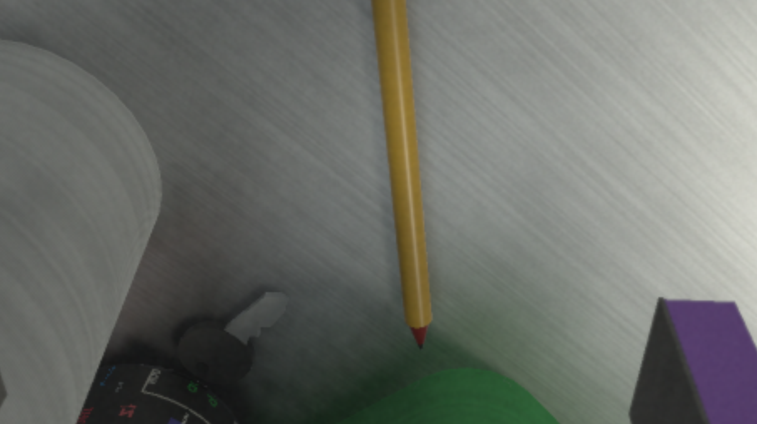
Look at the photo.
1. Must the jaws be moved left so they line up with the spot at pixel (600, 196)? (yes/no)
No
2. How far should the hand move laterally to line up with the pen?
Roughly 0.3 in right.
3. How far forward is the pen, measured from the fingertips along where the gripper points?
Roughly 3.2 in.
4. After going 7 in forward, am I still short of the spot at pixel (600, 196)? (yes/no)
No
